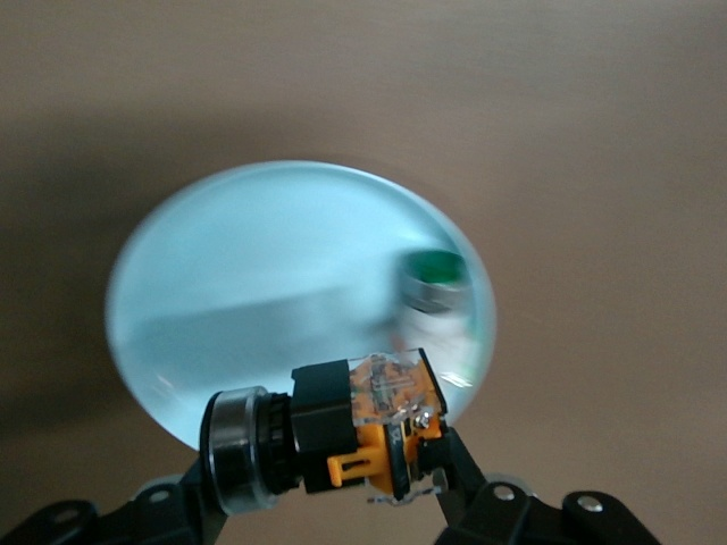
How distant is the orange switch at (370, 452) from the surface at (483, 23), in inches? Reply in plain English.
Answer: In the real scene, the surface at (483, 23) and the orange switch at (370, 452) are separated by 6.7in, point to point.
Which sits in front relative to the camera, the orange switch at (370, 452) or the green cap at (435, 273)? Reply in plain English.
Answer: In this photo, of the orange switch at (370, 452) and the green cap at (435, 273), the one closer to the camera is the orange switch.
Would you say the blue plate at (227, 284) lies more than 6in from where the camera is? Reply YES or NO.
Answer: YES
